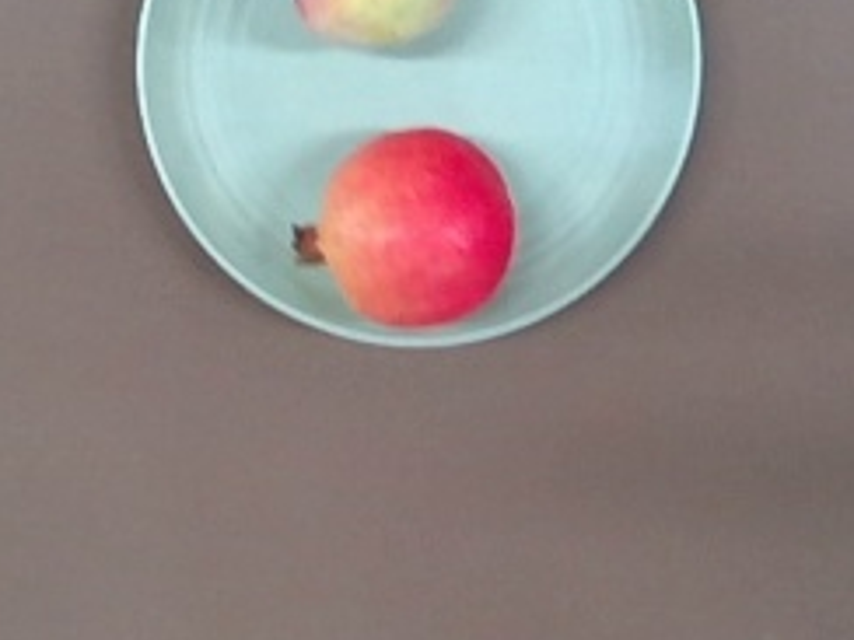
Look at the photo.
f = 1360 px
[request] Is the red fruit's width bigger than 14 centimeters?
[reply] No
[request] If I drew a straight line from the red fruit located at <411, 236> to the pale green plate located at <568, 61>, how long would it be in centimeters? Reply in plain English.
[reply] The estimated distance from the pale green plate located at <568, 61> to the red fruit located at <411, 236> is 10.9 centimeters.
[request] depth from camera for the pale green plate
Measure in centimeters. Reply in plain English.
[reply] The image puts the pale green plate at a depth of 56.5 centimeters.
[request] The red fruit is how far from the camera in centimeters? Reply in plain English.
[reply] From the viewpoint of this photo, the red fruit is 51.9 centimeters away.
